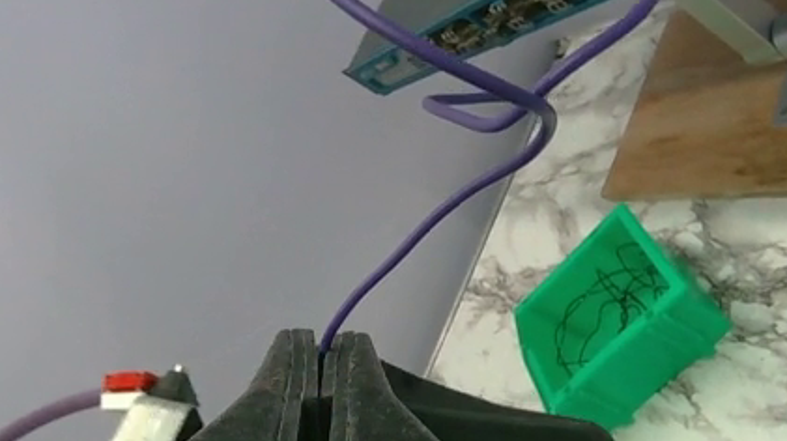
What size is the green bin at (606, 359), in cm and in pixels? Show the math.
Real size ~ 13.1 cm
Opposite edges: (552, 272), (663, 386)
Size in pixels = sqrt((663 - 552)**2 + (386 - 272)**2) = 159 px
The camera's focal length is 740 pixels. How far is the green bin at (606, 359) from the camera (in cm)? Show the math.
Depth = focal length * real size / size in pixels = 740 * 13.1 / 159 = 61.0 cm
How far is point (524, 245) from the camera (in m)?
0.85
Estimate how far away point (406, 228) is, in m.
0.94
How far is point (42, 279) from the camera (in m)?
0.77
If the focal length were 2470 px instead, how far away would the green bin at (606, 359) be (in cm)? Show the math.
Depth = focal length * real size / size in pixels = 2470 * 13.1 / 159 = 203.5 cm
